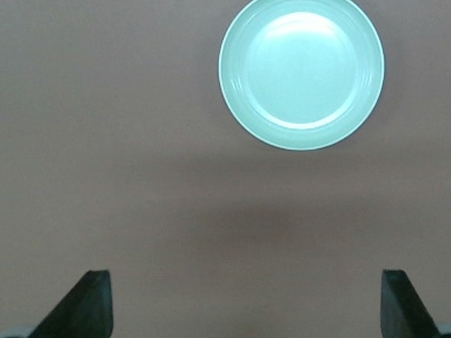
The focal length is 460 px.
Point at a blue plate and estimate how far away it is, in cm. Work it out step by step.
Location: (300, 61)
Edges: (219, 67), (383, 67)
Apparent size = 383 - 219 = 164 px
True size ~ 19.5 cm
Depth = focal length * true size / apparent size = 460 * 19.5 / 164 = 54.7 cm
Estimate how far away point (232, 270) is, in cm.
60.4
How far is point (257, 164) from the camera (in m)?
0.586
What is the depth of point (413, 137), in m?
0.578
